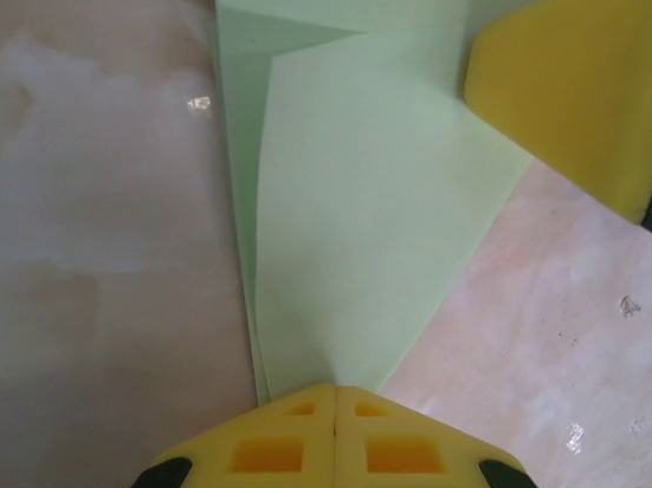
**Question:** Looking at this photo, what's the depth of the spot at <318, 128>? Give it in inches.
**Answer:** 3.1 inches

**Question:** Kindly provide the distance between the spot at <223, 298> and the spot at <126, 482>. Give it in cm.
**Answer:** 3.6 centimetres

